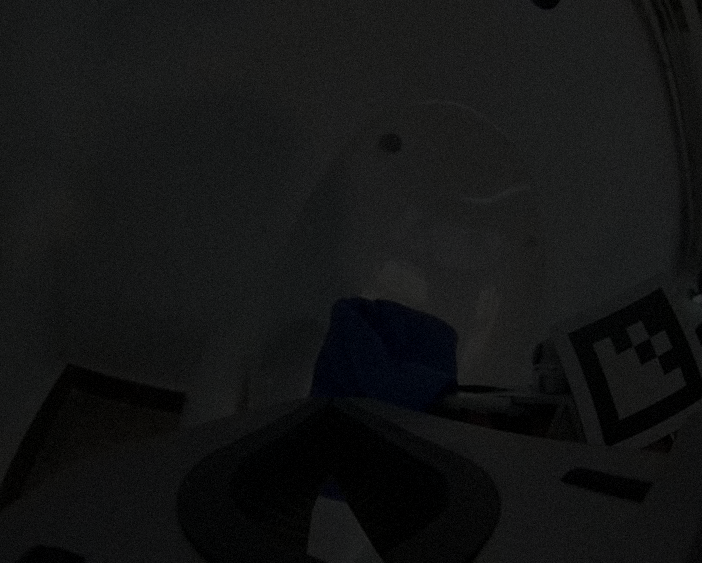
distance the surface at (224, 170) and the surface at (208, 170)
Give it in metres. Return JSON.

{"value_m": 0.028}

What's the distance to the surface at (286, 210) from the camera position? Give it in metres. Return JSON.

{"value_m": 0.485}

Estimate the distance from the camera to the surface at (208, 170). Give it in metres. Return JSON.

{"value_m": 0.403}

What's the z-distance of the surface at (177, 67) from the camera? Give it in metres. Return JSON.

{"value_m": 0.306}

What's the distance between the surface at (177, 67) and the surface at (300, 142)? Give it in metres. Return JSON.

{"value_m": 0.259}

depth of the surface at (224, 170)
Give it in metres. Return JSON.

{"value_m": 0.413}

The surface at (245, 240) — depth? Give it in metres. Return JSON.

{"value_m": 0.478}

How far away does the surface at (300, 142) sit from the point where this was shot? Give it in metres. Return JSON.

{"value_m": 0.441}

